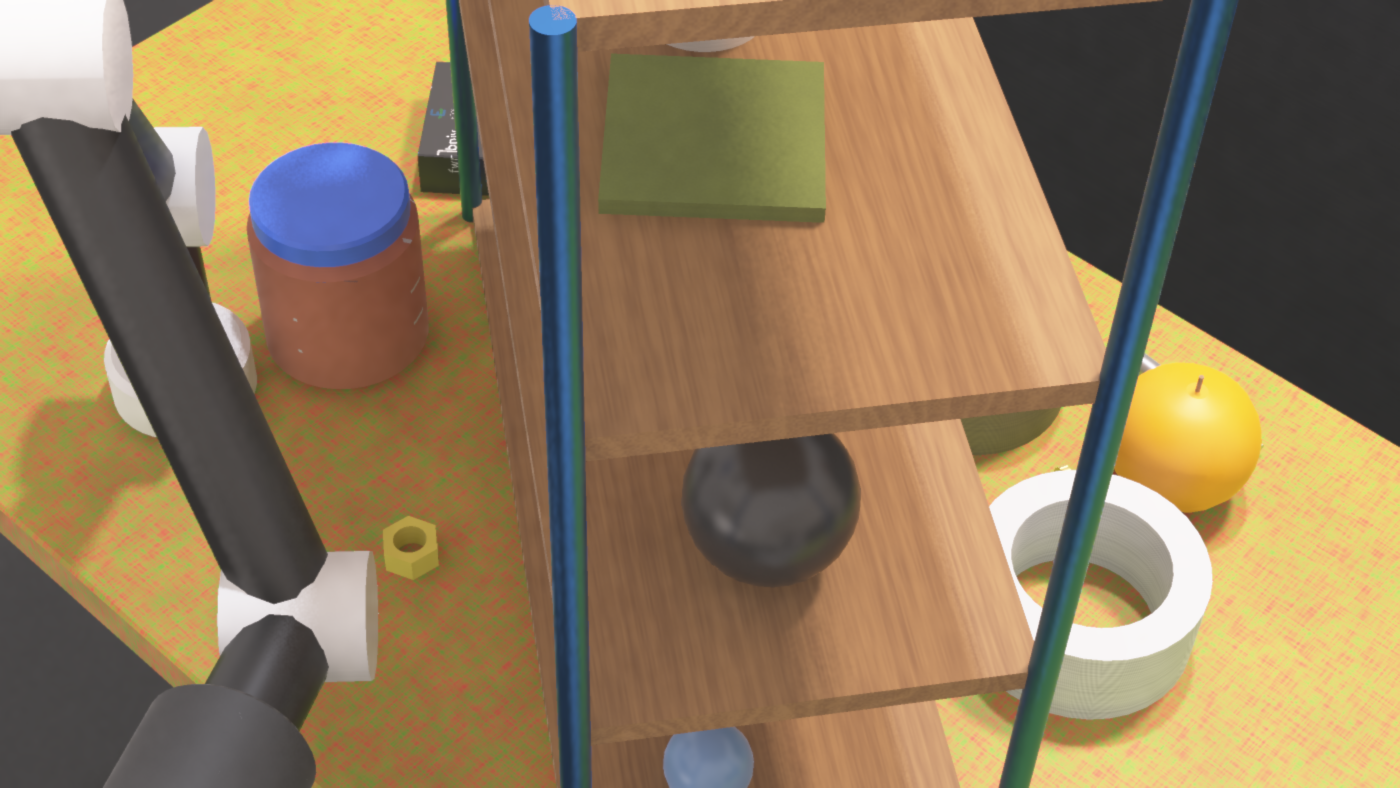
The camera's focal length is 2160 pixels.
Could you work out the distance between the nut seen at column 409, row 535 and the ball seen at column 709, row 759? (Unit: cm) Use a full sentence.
Going straight from the nut seen at column 409, row 535 to the ball seen at column 709, row 759 covers 21.5 cm.

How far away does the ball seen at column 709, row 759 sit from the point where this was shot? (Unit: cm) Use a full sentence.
The range from the camera to the ball seen at column 709, row 759 is 93.0 cm.

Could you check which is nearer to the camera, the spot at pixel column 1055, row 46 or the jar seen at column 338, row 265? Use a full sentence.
Of the spot at pixel column 1055, row 46 and the jar seen at column 338, row 265, the camera is closer to the jar seen at column 338, row 265.

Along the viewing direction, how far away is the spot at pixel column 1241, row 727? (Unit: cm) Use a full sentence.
The spot at pixel column 1241, row 727 lies at roughly 100.6 cm from the camera.

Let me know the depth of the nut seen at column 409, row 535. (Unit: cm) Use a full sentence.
The range from the camera to the nut seen at column 409, row 535 is 106.0 cm.

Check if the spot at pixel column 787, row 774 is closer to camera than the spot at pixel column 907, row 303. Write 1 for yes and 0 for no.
0

